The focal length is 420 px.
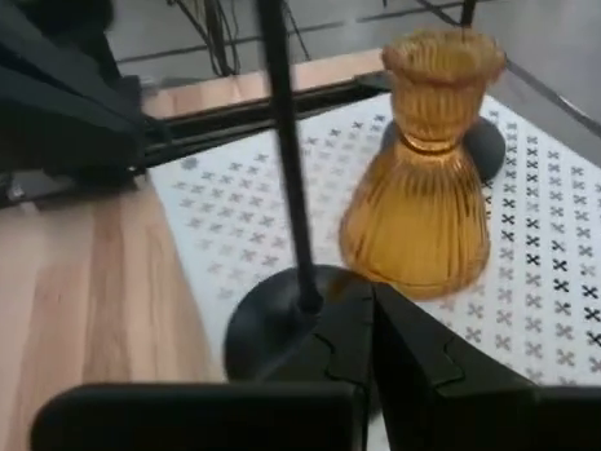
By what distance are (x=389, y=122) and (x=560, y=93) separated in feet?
7.592

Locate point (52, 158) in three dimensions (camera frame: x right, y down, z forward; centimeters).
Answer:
(-7.1, -1.9, 12.5)

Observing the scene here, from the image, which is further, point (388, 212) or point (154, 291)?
point (154, 291)

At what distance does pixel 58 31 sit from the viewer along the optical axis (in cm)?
19.7

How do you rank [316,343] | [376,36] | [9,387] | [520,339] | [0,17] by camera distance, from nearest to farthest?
[316,343] → [0,17] → [520,339] → [9,387] → [376,36]

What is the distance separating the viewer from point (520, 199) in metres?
0.203

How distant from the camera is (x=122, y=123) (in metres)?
0.120

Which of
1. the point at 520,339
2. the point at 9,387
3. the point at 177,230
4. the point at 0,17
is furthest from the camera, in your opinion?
the point at 9,387

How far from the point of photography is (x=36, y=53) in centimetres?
12.2

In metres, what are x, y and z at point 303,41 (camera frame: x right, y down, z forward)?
(0.022, -1.153, 2.638)

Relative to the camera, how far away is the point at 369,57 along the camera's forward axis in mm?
594

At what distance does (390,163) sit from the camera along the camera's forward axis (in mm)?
148

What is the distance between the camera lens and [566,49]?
7.820 ft

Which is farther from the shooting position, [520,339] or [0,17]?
[520,339]

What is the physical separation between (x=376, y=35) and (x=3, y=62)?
112.09 inches

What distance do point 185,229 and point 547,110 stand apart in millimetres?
2250

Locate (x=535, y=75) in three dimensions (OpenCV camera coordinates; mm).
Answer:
(1296, -826, 2206)

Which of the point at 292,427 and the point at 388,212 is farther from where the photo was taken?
the point at 388,212

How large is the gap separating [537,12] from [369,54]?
114.80 inches

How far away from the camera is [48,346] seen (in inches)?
13.05

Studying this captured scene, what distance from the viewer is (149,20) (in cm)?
300.3

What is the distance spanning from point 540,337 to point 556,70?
2638mm

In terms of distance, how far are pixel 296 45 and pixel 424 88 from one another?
2725 millimetres
